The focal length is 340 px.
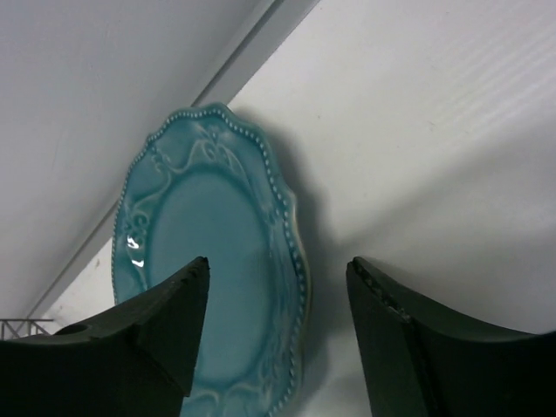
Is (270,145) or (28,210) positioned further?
(28,210)

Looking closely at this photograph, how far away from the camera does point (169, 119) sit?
215 mm

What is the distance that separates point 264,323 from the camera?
17.4 centimetres

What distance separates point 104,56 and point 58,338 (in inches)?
8.96

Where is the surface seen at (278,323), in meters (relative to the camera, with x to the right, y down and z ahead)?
(0.000, 0.053, 0.159)

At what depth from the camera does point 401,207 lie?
0.136 meters

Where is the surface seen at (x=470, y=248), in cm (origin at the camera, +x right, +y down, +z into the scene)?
(6.7, 1.4, 11.8)

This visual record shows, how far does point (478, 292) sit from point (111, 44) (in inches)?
10.04

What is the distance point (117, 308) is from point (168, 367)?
0.022 meters

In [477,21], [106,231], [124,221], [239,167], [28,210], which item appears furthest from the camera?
[28,210]

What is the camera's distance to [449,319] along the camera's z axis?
0.255ft

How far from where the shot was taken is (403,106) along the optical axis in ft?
0.447

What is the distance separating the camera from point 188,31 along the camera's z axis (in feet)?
0.774

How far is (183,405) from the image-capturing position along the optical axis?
108 millimetres

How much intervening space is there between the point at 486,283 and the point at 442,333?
6.3cm

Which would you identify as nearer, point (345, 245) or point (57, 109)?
point (345, 245)

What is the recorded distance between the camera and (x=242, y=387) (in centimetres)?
18.1
